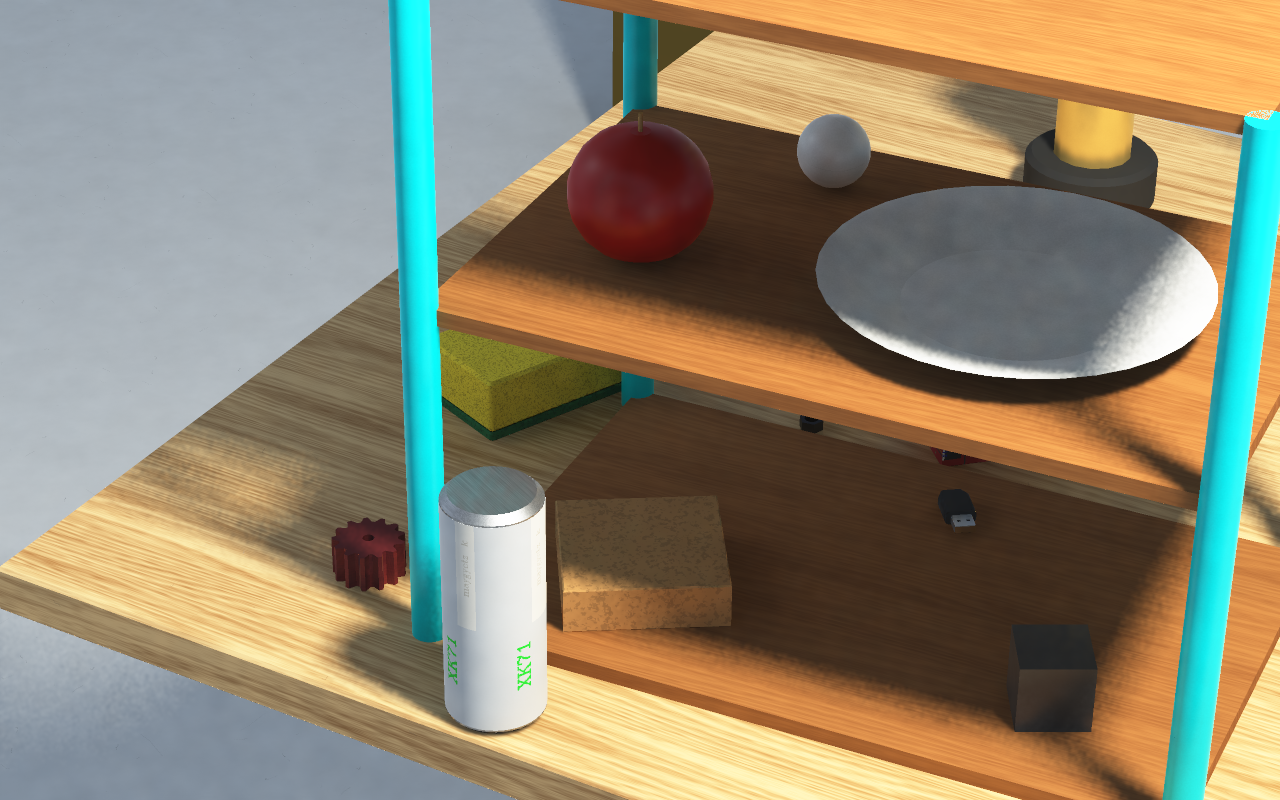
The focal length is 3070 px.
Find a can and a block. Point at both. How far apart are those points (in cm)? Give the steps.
Can: at (493, 598), depth ≈ 152.4 cm
Block: at (1051, 678), depth ≈ 154.5 cm
Difference across the image ≈ 28.3 cm
Depth difference = 154.5 − 152.4 = 2.1 cm
Total distance = √(difference across the image² + depth difference²) = √(28.3² + 2.1²) = 28.4 cm
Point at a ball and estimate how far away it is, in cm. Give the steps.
Location: (833, 151)
Opposite edges: (797, 151), (870, 151)
Size in pixels = 870 − 797 = 73 px
Real size ≈ 3.9 cm
Distance = focal length × real size ÷ size in pixels = 3070 × 3.9 ÷ 73 = 164.0 cm
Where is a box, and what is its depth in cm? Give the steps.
Location: (642, 564)
Opposite edges: (558, 566), (727, 560)
Size in pixels = √((727 − 558)² + (566 − 560)²) = 169 px
Real size ≈ 9.1 cm
Distance = focal length × real size ÷ size in pixels = 3070 × 9.1 ÷ 169 = 165.3 cm
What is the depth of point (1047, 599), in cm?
166.3
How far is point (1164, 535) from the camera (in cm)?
171.8
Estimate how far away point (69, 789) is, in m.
2.951
